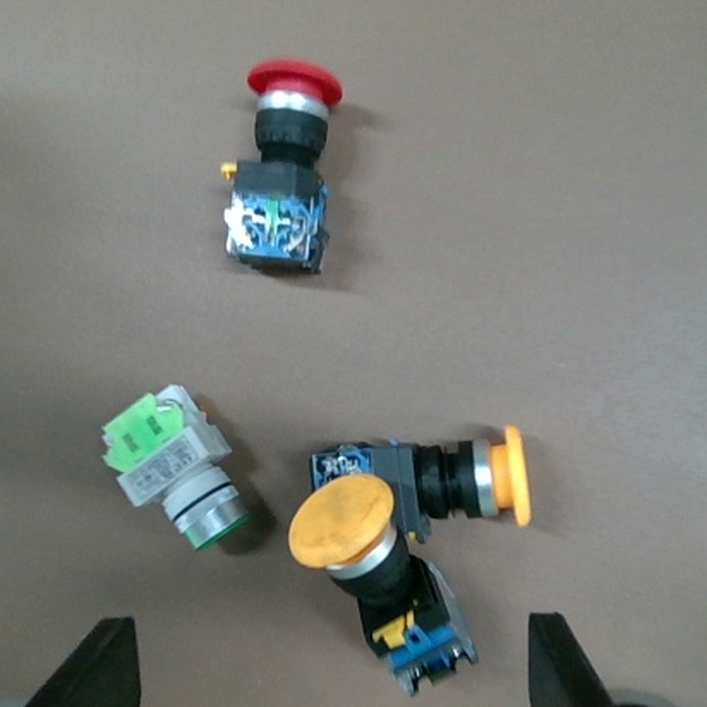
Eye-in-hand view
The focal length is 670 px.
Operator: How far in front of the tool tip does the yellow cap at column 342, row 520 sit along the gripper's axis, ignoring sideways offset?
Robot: 0.052 metres
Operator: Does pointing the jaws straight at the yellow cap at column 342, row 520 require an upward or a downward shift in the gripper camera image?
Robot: Up
